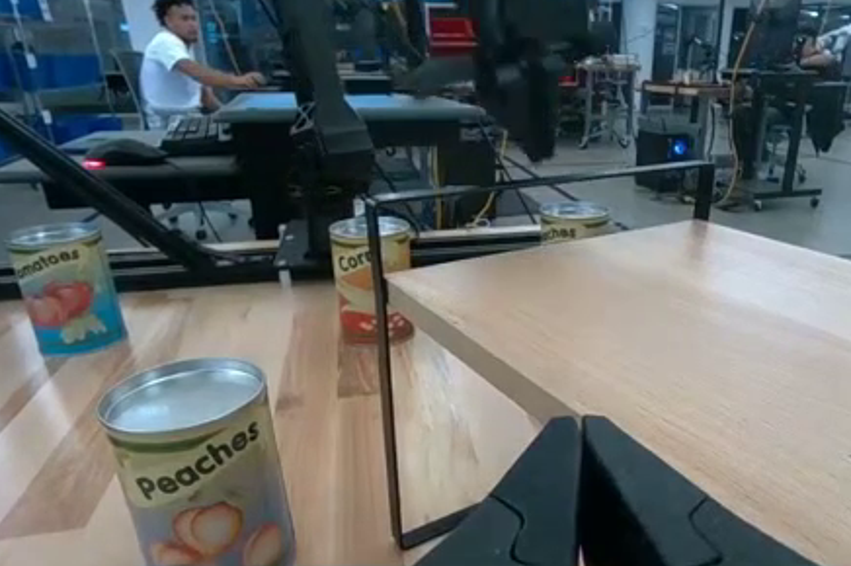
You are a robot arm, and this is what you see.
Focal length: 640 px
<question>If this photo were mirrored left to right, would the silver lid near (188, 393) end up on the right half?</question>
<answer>yes</answer>
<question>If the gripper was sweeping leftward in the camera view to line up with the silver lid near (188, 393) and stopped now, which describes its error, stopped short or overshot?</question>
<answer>stopped short</answer>
